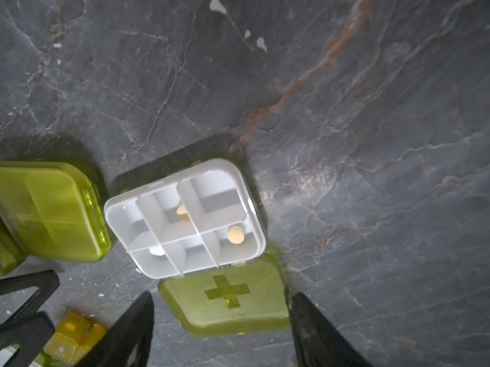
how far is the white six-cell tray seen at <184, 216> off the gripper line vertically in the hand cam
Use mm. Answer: 10 millimeters up
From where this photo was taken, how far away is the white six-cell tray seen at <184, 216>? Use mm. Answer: about 135 millimeters
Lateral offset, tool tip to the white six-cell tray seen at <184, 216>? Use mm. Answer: 28 millimeters to the left
